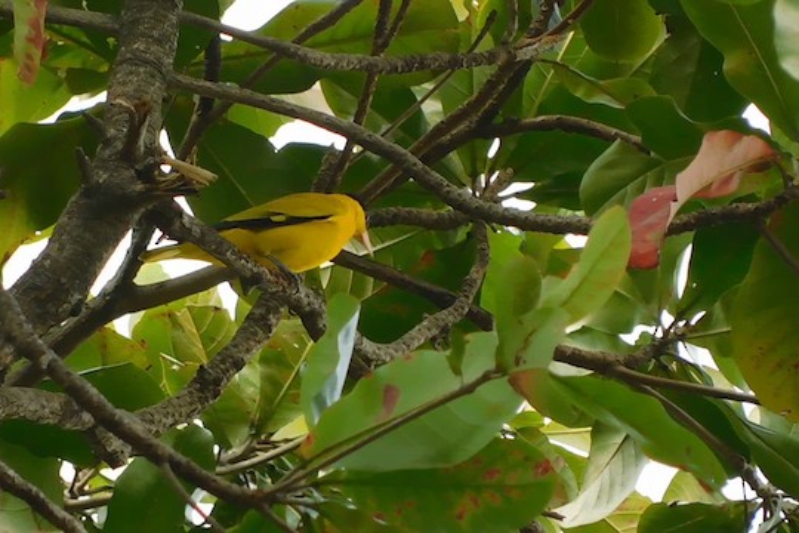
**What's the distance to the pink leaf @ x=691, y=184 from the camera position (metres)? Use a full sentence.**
Looking through the camera, the pink leaf @ x=691, y=184 is about 1.531 metres away.

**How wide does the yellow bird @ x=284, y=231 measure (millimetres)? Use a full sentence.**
Measured across, the yellow bird @ x=284, y=231 comes to 86 millimetres.

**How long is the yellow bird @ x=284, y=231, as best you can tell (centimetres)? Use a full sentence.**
Measured end to end, the yellow bird @ x=284, y=231 is approximately 26.9 centimetres.

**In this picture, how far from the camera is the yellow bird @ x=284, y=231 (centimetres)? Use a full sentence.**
The camera is separated from the yellow bird @ x=284, y=231 by 205.5 centimetres.

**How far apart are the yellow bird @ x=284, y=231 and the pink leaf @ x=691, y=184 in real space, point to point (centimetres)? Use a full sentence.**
A string stretched from the yellow bird @ x=284, y=231 to the pink leaf @ x=691, y=184 would measure 64.9 centimetres.

